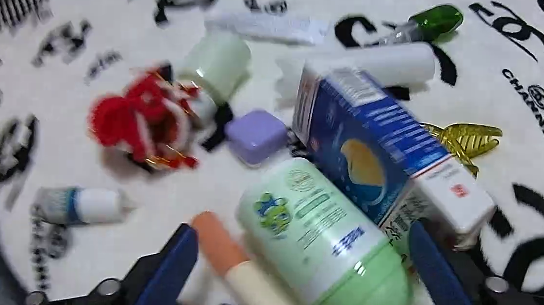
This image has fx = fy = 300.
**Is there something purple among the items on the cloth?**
Yes, there is a small purple block-like object.

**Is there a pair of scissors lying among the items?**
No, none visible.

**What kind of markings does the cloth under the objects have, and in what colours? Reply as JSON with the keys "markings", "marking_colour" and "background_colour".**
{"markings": "printed lettering and logo-like shapes", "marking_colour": "black", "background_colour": "white"}

**Tell me how far into the scene the red knitted ornament located at (142, 119) sits, measured from the camera.**
16.0 cm

**How wide should I open the fingers to get around the lilac box located at (256, 138)?**
3.6 cm

